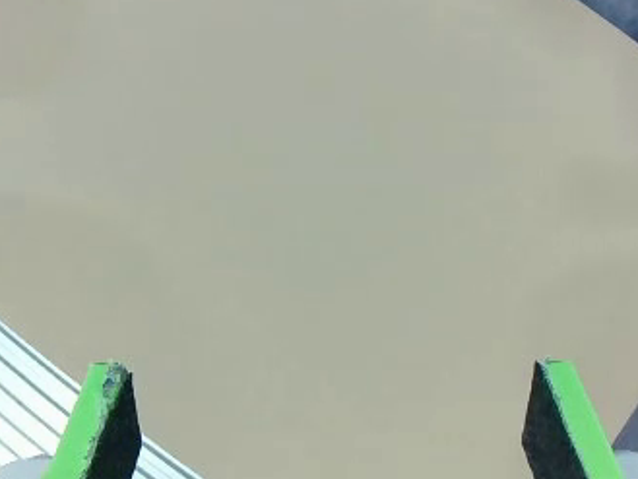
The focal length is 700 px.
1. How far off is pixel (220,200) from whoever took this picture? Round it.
0.66 m
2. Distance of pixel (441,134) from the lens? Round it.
0.66 m
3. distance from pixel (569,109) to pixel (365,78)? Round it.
0.20 m
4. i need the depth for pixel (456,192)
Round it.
0.66 m
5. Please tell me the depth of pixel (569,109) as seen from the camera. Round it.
0.66 m
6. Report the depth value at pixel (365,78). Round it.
0.66 m
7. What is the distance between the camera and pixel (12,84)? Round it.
0.67 m
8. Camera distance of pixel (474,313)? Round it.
0.65 m
